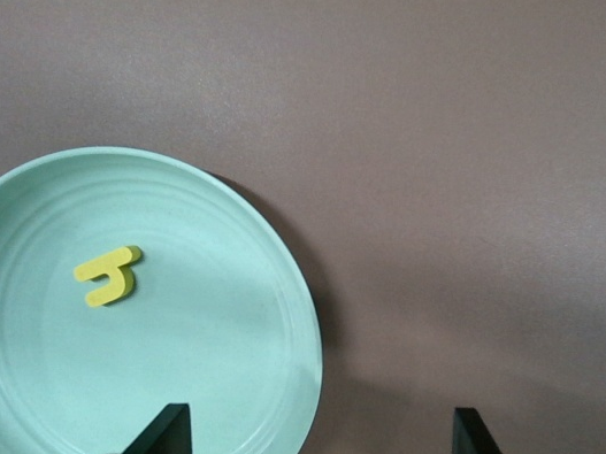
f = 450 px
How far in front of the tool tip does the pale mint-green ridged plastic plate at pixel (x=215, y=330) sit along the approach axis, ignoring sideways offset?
Looks like 0.074 m.
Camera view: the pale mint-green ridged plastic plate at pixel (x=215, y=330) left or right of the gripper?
Should be left.
